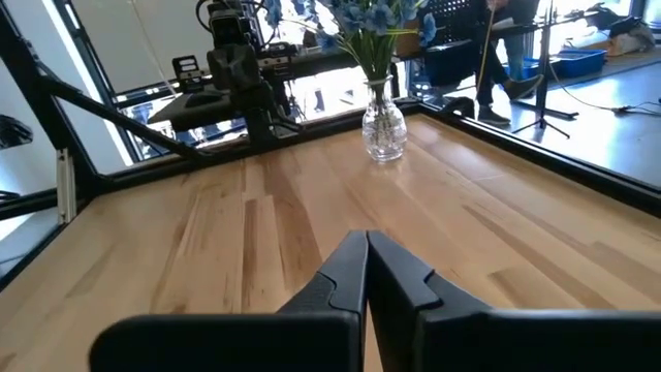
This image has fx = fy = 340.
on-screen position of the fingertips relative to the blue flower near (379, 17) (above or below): below
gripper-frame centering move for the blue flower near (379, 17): 3.9 cm right / 10.7 cm up
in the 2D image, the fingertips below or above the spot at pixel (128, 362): above
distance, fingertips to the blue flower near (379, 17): 37.7 cm
